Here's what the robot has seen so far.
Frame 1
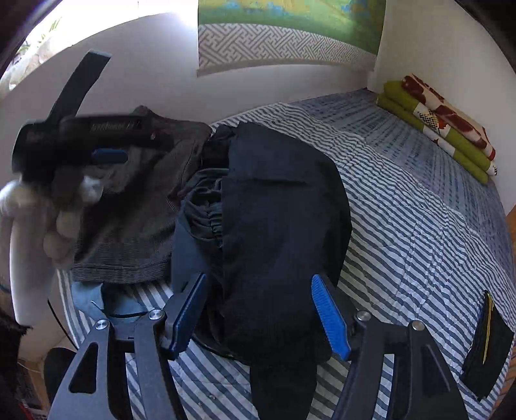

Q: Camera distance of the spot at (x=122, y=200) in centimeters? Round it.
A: Around 33cm
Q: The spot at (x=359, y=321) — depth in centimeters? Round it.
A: Around 7cm
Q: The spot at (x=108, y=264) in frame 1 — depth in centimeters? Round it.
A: Around 26cm
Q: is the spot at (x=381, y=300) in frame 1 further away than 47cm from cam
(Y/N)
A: N
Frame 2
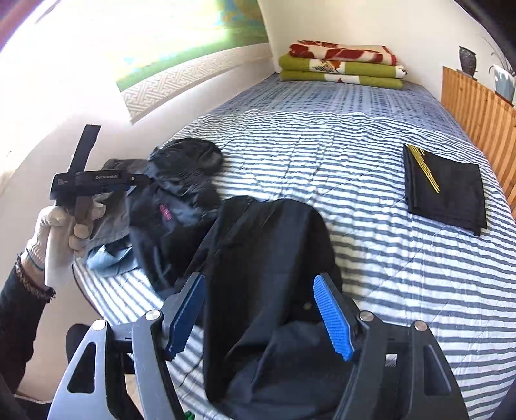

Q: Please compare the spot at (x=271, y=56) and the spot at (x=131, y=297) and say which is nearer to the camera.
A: The spot at (x=131, y=297)
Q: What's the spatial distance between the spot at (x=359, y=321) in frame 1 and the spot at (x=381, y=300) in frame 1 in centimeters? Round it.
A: Around 28cm
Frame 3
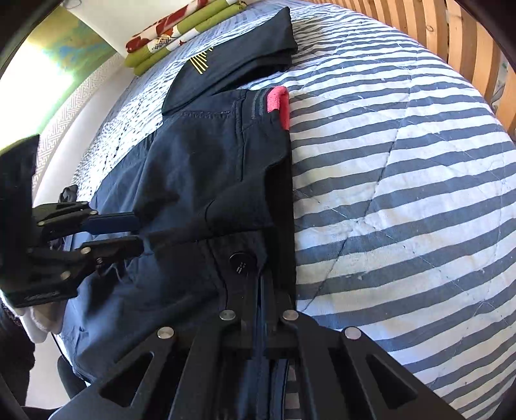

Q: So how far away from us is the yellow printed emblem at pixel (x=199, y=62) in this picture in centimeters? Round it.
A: Around 27cm
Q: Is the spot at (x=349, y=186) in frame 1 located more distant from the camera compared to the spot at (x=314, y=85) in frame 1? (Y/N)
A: N
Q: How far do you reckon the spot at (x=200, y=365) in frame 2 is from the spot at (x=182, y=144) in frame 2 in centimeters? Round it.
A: Around 53cm
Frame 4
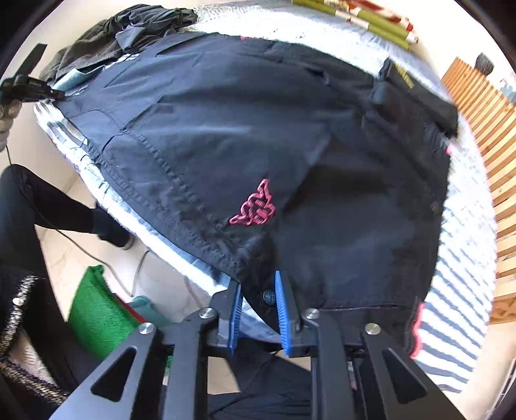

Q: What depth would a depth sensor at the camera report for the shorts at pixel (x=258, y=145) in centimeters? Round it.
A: Around 17cm
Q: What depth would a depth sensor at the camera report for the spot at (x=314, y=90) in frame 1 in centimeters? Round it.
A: Around 82cm
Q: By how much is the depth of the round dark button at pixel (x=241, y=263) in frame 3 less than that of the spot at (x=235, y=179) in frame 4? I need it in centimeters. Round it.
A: 4cm
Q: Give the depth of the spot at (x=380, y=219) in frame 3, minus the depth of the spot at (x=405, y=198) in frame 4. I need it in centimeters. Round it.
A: -7cm
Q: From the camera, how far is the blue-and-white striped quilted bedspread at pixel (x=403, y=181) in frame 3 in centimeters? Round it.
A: Around 11cm
